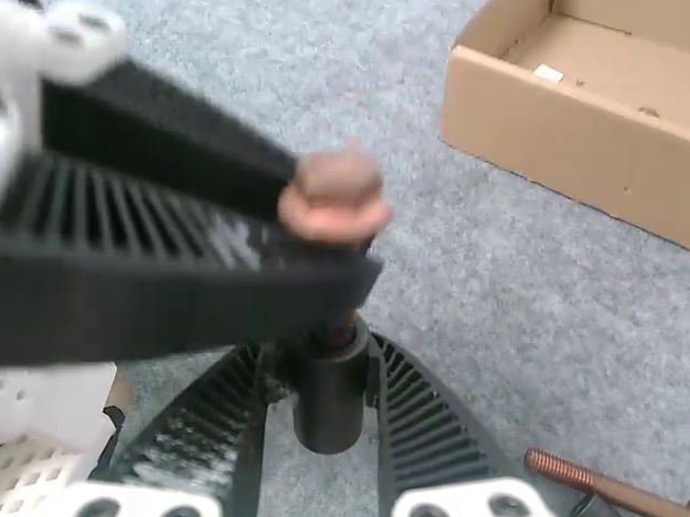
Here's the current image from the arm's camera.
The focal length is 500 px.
Q: Say which is more distant from the camera: the dark sleeve near (325, 404) or pixel (539, 304).
A: pixel (539, 304)
Q: Estimate depth: pixel (396, 28). Roughly is fine.
A: 15 inches
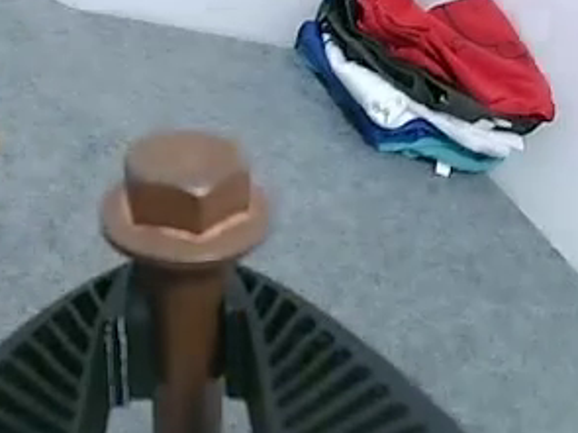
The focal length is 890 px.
Q: Say which is more distant from the camera: pixel (314, 379) or pixel (383, 322).
A: pixel (383, 322)
Q: Estimate depth: pixel (173, 222). Roughly is fine.
A: 4 inches
